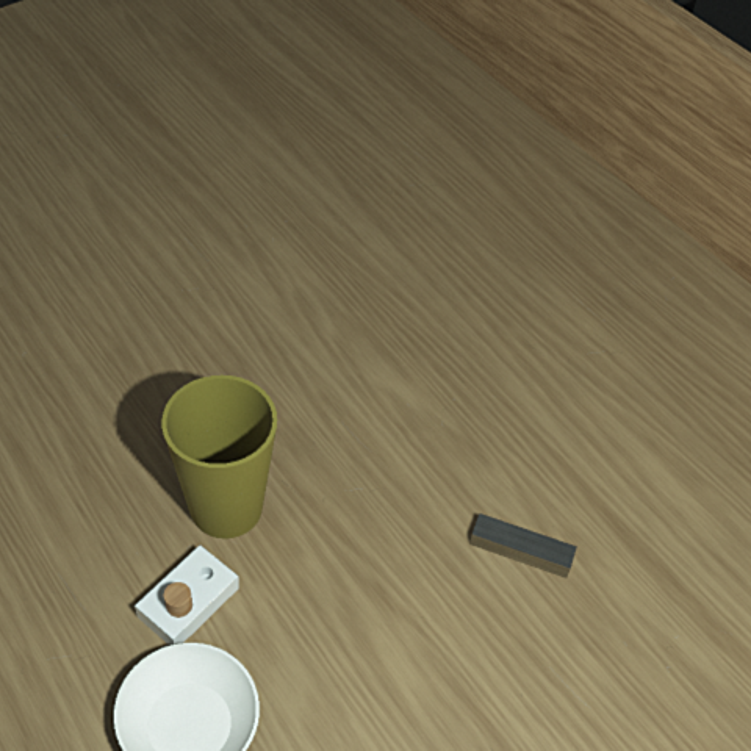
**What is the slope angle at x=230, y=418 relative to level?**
84°

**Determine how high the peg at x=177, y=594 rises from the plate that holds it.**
16 mm

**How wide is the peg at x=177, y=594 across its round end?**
18 mm

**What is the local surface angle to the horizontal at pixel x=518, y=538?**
0°

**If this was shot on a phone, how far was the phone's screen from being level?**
39°

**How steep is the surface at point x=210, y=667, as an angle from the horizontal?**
51°

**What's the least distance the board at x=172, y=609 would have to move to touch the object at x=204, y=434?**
16 mm

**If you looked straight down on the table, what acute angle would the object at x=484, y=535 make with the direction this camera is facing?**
75°

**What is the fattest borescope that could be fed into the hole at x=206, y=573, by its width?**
10 mm

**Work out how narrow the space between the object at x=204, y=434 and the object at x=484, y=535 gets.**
150 mm

